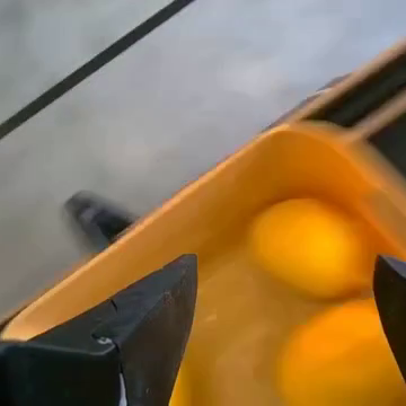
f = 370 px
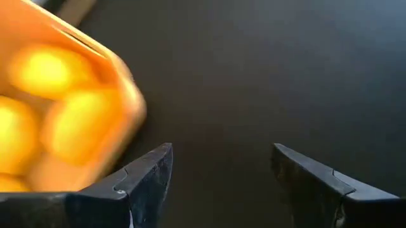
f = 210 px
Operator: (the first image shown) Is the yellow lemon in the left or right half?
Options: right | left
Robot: right
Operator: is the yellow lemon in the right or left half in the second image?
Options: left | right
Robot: left
